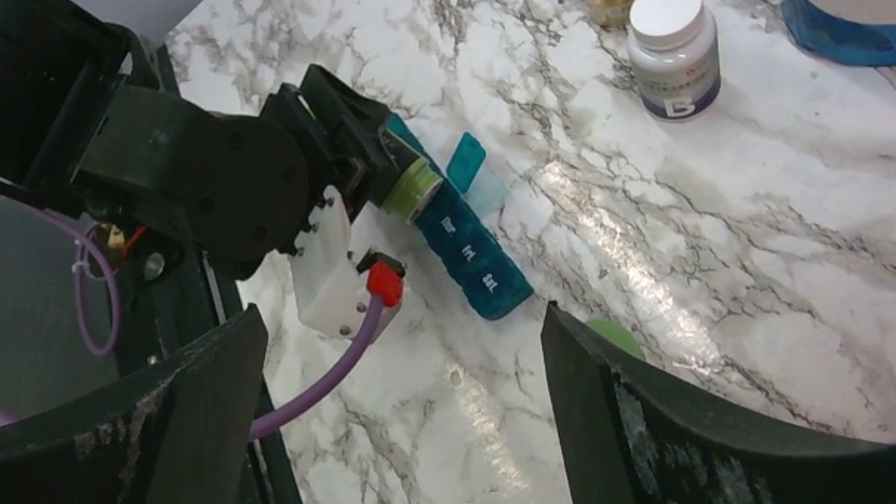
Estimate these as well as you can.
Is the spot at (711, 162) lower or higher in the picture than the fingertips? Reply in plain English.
In the picture, the spot at (711, 162) appears higher than the fingertips.
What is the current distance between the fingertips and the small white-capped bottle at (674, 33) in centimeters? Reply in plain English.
The fingertips are 26.5 centimetres from the small white-capped bottle at (674, 33).
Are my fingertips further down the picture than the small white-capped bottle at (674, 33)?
Yes.
